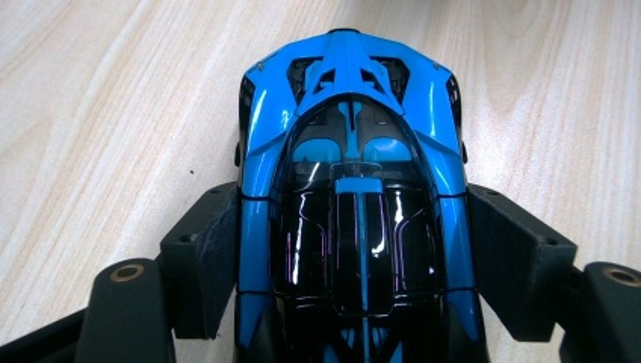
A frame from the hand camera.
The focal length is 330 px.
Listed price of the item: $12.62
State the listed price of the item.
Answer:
$12.62
depth from camera for the point at (18, 127)
Report lengths in inches. Format: JSON
Answer:
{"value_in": 5.0}
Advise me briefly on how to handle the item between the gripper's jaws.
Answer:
Grip the sides gently to avoid scratches.
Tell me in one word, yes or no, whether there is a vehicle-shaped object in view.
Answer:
Yes
Distance of the car located at (351, 152) from the lens, in inches? Format: JSON
Answer:
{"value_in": 3.3}
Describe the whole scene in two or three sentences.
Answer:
A glossy blue and black toy car is seen from above on a pale wood-grain surface. Two black gripper fingers are positioned on either side of it.
